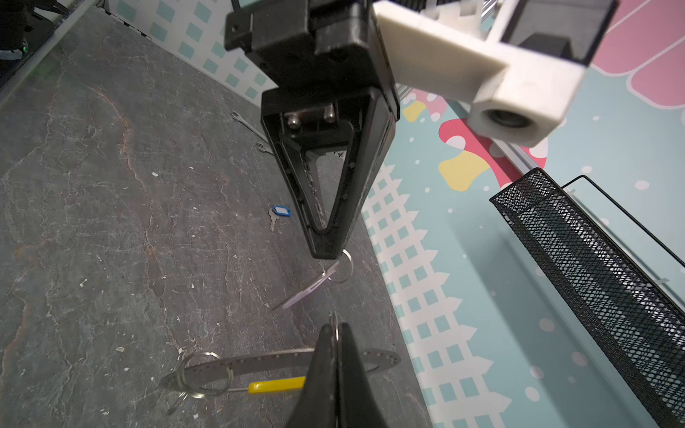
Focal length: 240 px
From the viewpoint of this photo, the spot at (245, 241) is 413 mm away.
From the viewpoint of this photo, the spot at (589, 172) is 475 mm away.
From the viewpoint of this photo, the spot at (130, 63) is 443 mm away.
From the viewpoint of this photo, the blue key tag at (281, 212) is 512 mm away.
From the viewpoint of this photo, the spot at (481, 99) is 98 mm away.
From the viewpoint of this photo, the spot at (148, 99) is 426 mm away.
